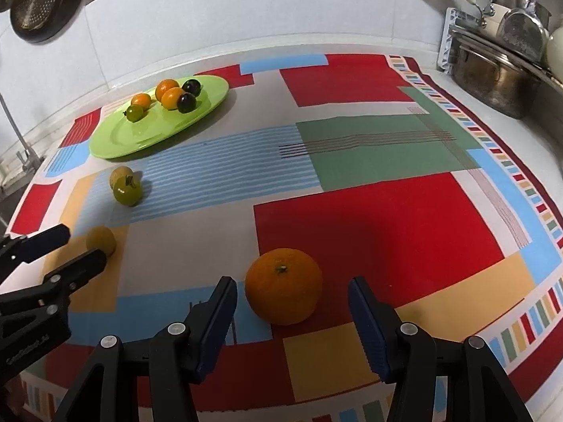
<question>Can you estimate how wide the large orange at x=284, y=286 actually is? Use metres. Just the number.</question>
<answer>0.039</answer>
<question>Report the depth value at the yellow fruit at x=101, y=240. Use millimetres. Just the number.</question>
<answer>147</answer>
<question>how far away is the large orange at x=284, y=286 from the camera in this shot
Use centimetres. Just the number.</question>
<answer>11.0</answer>
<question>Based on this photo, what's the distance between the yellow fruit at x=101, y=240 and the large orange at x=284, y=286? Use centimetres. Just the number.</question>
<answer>15.0</answer>
